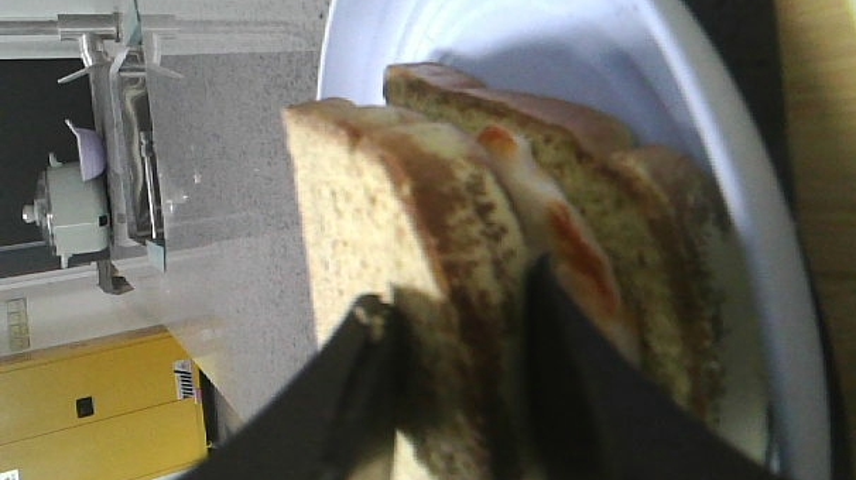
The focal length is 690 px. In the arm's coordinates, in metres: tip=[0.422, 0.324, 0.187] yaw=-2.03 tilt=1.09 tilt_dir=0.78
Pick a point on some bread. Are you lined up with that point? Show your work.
Bread: at (644, 199)
Spot straight below the gripper: (678, 299)
Gap right in the picture: about 0.008 m (measured parallel to the ground, though from here the point appears left of the landing spot)
Gap up in the picture: about 0.022 m
Picture right, in the arm's axes = (cos(yaw), sin(yaw)) = (cos(-2.03), sin(-2.03)) = (-0.443, -0.896)
Picture up, in the arm's axes = (-sin(yaw), cos(yaw)) = (0.896, -0.443)
Move = gap right * picture right + gap up * picture up = 0.008 * (-0.443, -0.896) + 0.022 * (0.896, -0.443) = (0.016, -0.017) m
New position = tip + move = (0.422, 0.324) + (0.016, -0.017) = (0.438, 0.307) m
Distance to move = sqrt(0.016^2 + (-0.017)^2) = 0.023 m
Lined up (within 0.02 m)? 0.023 >= 0.02, so no
